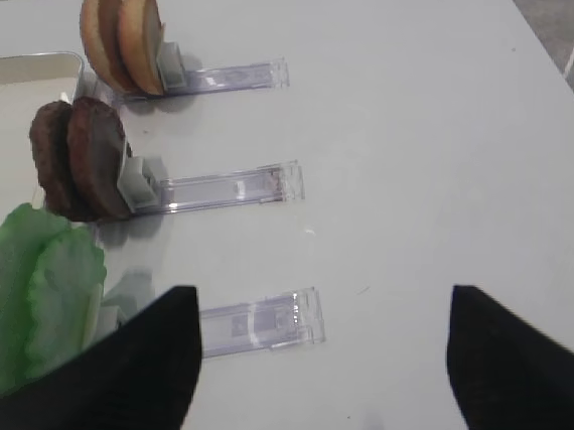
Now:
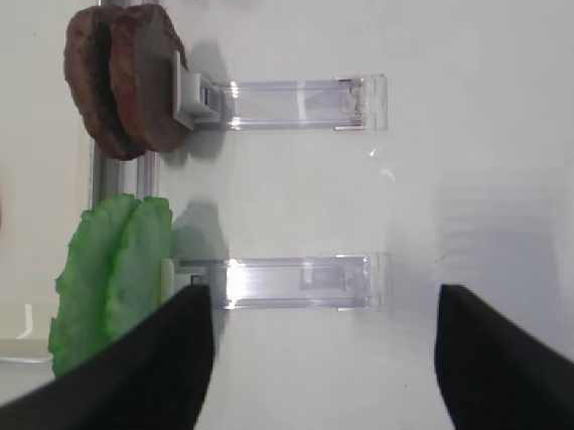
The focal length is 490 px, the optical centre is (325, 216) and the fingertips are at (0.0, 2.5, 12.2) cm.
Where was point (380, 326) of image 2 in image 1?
[314, 360]
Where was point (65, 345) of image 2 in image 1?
out of view
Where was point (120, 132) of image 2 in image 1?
[68, 181]
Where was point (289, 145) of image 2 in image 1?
[220, 218]
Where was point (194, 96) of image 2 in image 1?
[137, 170]
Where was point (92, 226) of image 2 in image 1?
[27, 215]
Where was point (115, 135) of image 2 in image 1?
[63, 186]
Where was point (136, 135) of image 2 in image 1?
[82, 179]
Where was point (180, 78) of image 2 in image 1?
[125, 159]
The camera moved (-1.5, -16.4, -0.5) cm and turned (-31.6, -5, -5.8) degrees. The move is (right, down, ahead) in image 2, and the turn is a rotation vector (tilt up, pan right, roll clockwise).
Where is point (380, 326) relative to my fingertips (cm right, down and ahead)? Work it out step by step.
Match in image 1: (314, 360)
Lens distortion: small
Corrected for the turn = (314, 360) rotated by (31.6, 5, 5.8) degrees = (357, 83)
Parallax in y = 83 - 326 = -243 px
Pixels from centre = 83 - 216 = -133 px
Depth = (focal length · move down - pixels from centre · move ahead) / parallax = (490 · (-16.4) - (-133) · (-0.5)) / (-243) = (-8036 - 66.5) / (-243) = -8102.5 / (-243) = 33.3 cm
Right of the camera = (x - centre x) · depth / focal length = (380 - 325) · 33.3 / 490 = 3.7 cm
Down from the camera = (y - centre y) · depth / focal length = (326 - 216) · 33.3 / 490 = 7.5 cm
From the fingertips = (right, down, depth) - fingertips = (3.7, 7.5, 33.3) - (0.0, 2.5, 12.2) = (3.7, 5.0, 21.1) cm
Between the fingers? no
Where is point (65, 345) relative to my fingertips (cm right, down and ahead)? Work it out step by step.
Match in image 1: out of view, so can't triangulate
Estimated depth ≈ 22.2 cm
Right of the camera ≈ -11.6 cm
Down from the camera ≈ 5.8 cm
From the fingertips = (right, down, depth) - fingertips = (-11.6, 5.8, 22.2) - (0.0, 2.5, 12.2) = (-11.6, 3.3, 10.0) cm
Between the fingers? no
